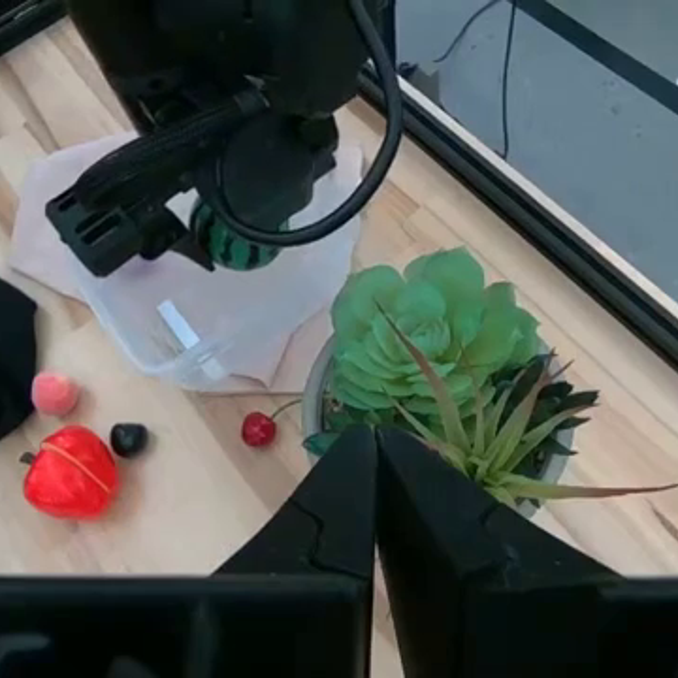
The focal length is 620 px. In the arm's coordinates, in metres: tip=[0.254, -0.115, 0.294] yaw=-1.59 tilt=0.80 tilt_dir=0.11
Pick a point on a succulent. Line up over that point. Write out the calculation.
Succulent: at (466, 326)
Spot straight below the gripper: (407, 579)
Error right in the picture: about 0.033 m
Error up in the picture: about 0.096 m
Picture right, in the arm's axes = (cos(yaw), sin(yaw)) = (cos(-1.59), sin(-1.59)) = (-0.019, -1.000)
Picture up, in the arm's axes = (-sin(yaw), cos(yaw)) = (1.000, -0.019)
Move = error right * picture right + error up * picture up = 0.033 * (-0.019, -1.000) + 0.096 * (1.000, -0.019) = (0.095, -0.035) m
New position = tip + move = (0.254, -0.115) + (0.095, -0.035) = (0.349, -0.150) m
Length of the move = sqrt(0.095^2 + (-0.035)^2) = 0.101 m
Lined up before moving (within 0.02 m)? 0.101 >= 0.02, so no
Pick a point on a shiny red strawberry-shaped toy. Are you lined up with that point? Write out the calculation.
Shiny red strawberry-shaped toy: at (72, 483)
Spot straight below the gripper: (407, 579)
Error right in the picture: about -0.204 m
Error up in the picture: about 0.055 m
Picture right, in the arm's axes = (cos(yaw), sin(yaw)) = (cos(-1.59), sin(-1.59)) = (-0.019, -1.000)
Picture up, in the arm's axes = (-sin(yaw), cos(yaw)) = (1.000, -0.019)
Move = error right * picture right + error up * picture up = -0.204 * (-0.019, -1.000) + 0.055 * (1.000, -0.019) = (0.059, 0.203) m
New position = tip + move = (0.254, -0.115) + (0.059, 0.203) = (0.313, 0.088) m
Length of the move = sqrt(0.059^2 + 0.203^2) = 0.211 m
Lined up (within 0.02 m)? 0.211 >= 0.02, so no
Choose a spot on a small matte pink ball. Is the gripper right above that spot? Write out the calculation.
Small matte pink ball: at (55, 392)
Spot straight below the gripper: (407, 579)
Error right in the picture: about -0.239 m
Error up in the picture: about 0.123 m
Picture right, in the arm's axes = (cos(yaw), sin(yaw)) = (cos(-1.59), sin(-1.59)) = (-0.019, -1.000)
Picture up, in the arm's axes = (-sin(yaw), cos(yaw)) = (1.000, -0.019)
Move = error right * picture right + error up * picture up = -0.239 * (-0.019, -1.000) + 0.123 * (1.000, -0.019) = (0.128, 0.237) m
New position = tip + move = (0.254, -0.115) + (0.128, 0.237) = (0.382, 0.122) m
Length of the move = sqrt(0.128^2 + 0.237^2) = 0.269 m
Lined up (within 0.02 m)? 0.269 >= 0.02, so no
